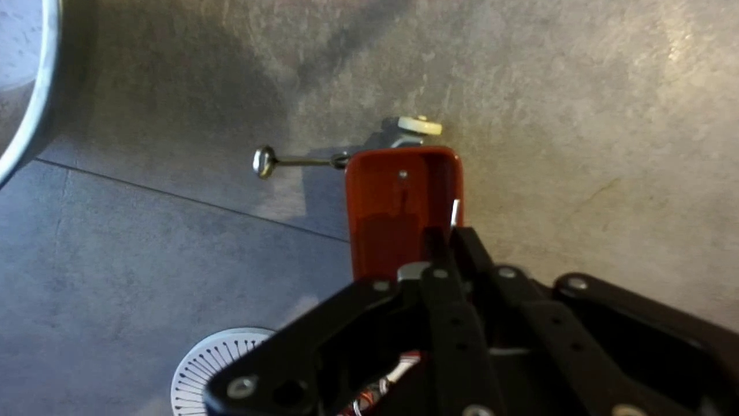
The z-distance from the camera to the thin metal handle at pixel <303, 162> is 216 mm.
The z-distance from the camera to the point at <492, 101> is 209 mm.
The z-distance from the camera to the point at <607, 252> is 226 mm.
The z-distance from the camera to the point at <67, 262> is 248 mm.
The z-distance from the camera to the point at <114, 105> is 221 mm.
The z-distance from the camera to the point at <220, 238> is 237 mm.
